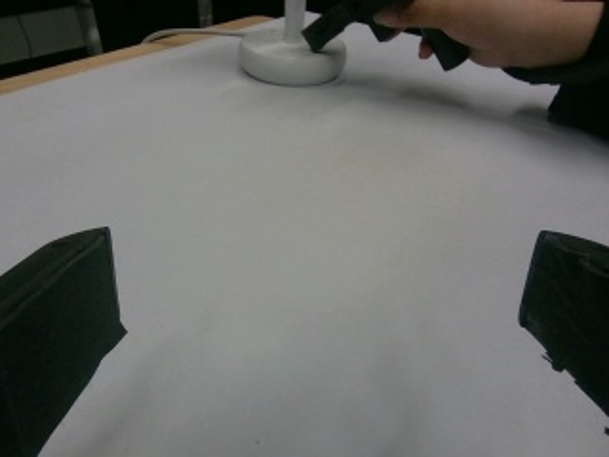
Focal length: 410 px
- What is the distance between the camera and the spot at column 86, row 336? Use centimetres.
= 7.7
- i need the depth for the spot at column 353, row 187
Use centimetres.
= 29.2
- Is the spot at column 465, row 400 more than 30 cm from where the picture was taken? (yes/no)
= No.
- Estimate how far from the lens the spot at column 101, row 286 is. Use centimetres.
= 8.1
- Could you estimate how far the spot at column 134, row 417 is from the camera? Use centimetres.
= 15.7
